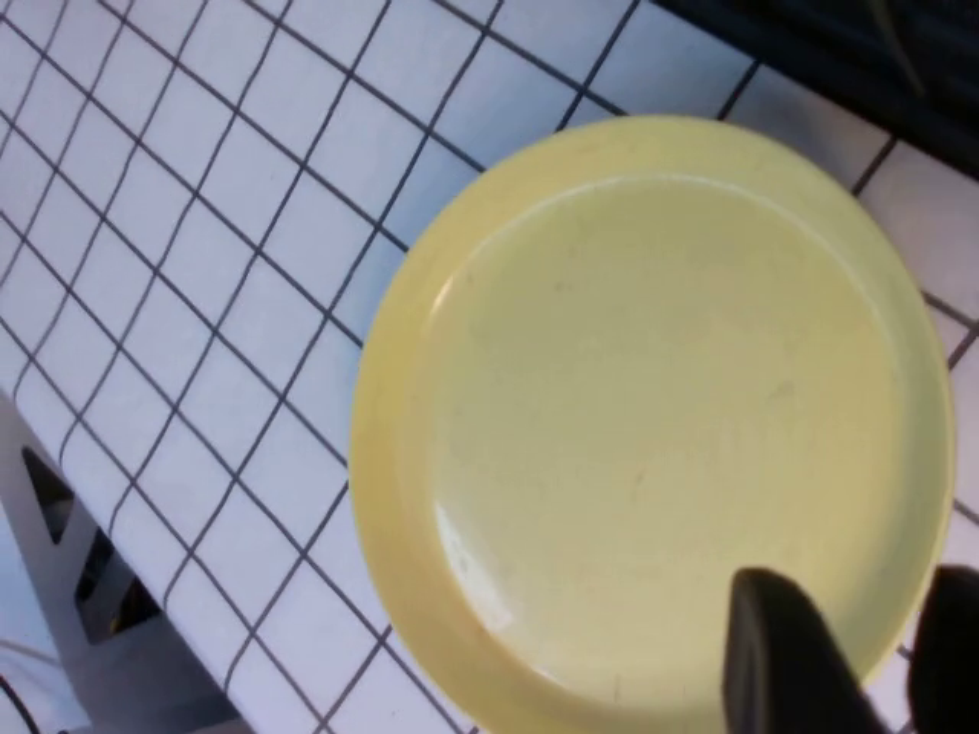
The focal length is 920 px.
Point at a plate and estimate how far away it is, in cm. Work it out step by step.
Pixel: (643, 415)
Edges: (352, 425), (953, 425)
Apparent size = 953 − 352 = 601 px
Real size ≈ 20.1 cm
Distance = focal length × real size ÷ apparent size = 920 × 20.1 ÷ 601 = 30.8 cm
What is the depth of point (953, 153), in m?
0.267
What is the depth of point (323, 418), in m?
0.386
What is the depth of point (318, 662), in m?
0.383
